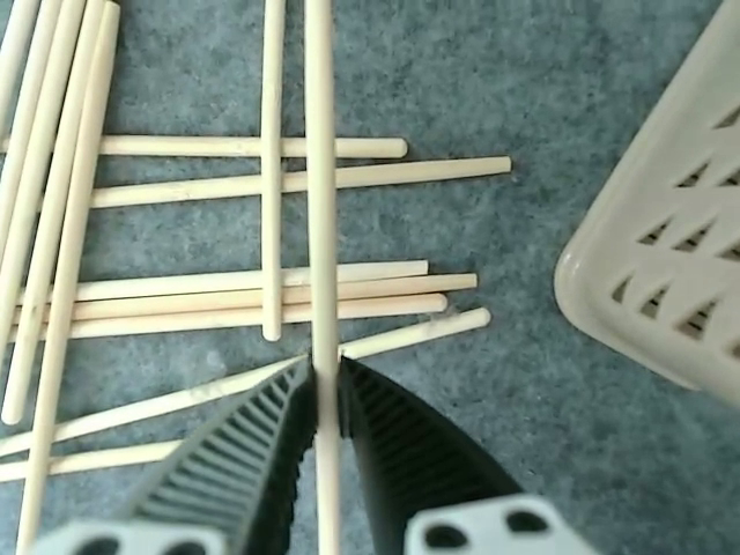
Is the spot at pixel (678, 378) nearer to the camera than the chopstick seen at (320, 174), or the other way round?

the chopstick seen at (320, 174)

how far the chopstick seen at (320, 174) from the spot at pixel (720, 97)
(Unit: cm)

10 cm

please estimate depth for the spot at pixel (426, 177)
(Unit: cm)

16 cm

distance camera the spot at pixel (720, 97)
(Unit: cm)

13 cm

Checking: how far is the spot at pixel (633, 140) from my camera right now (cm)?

16 cm

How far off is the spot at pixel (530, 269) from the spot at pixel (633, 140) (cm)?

5 cm

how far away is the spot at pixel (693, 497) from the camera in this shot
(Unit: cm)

17 cm

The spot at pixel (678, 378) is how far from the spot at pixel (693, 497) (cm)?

4 cm

